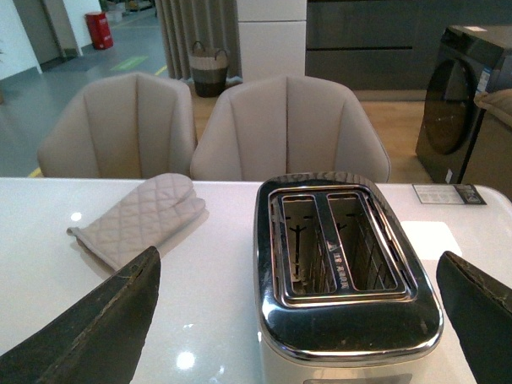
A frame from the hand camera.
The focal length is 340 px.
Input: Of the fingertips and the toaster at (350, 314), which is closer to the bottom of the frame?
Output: The toaster at (350, 314)
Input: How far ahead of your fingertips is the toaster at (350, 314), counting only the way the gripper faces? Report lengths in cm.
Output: Approximately 10.4 cm
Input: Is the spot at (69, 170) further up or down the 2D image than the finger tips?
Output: Up
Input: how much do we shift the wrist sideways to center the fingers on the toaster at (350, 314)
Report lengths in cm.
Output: 5.5 cm right
